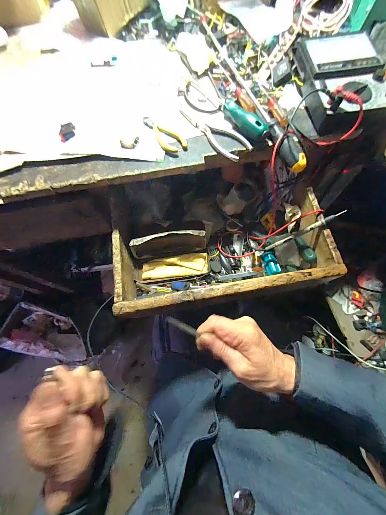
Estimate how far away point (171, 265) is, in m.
0.455
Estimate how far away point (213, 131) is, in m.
0.349
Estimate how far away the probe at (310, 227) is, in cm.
39.3
